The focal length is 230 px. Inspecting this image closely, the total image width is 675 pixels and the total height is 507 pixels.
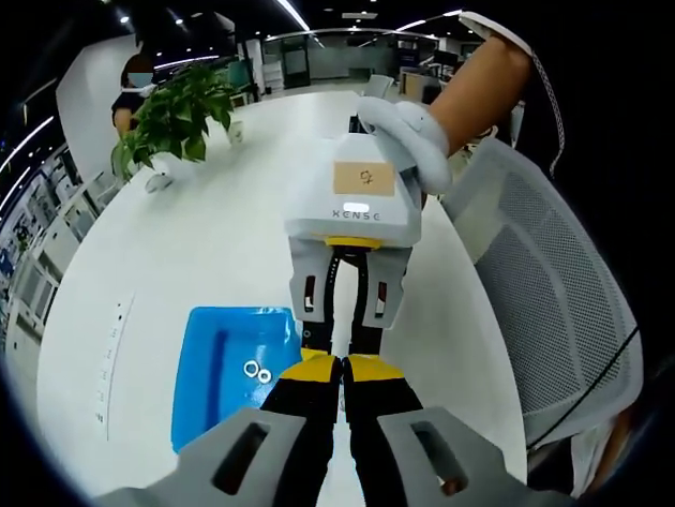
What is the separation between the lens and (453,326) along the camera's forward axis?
0.234 m

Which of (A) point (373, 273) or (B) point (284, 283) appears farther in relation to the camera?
(B) point (284, 283)

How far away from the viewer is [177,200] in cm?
46.6

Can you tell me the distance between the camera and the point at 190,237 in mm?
366

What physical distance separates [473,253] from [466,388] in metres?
0.239

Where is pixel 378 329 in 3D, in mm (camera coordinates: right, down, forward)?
(30, 55, 155)

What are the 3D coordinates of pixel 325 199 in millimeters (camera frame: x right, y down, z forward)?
(-5, -22, 91)

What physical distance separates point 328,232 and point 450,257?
0.266 meters

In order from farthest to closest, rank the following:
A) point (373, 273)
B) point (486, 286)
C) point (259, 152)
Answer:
1. point (259, 152)
2. point (486, 286)
3. point (373, 273)

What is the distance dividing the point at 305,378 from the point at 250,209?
1.249 ft

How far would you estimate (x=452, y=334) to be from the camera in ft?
0.744

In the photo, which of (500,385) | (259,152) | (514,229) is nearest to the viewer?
(500,385)

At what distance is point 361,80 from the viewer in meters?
5.021

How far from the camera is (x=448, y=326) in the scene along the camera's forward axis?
23.4cm

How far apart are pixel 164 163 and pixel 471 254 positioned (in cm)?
79.9

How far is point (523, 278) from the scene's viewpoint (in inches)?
9.47

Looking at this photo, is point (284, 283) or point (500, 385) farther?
point (284, 283)

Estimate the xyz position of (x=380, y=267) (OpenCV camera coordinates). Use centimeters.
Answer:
(3.0, 0.9, 15.2)

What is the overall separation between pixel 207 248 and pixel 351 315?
269mm

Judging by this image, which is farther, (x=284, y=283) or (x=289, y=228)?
(x=284, y=283)

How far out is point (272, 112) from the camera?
994 millimetres

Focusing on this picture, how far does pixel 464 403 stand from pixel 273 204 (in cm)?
42.9

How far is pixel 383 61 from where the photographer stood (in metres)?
4.466
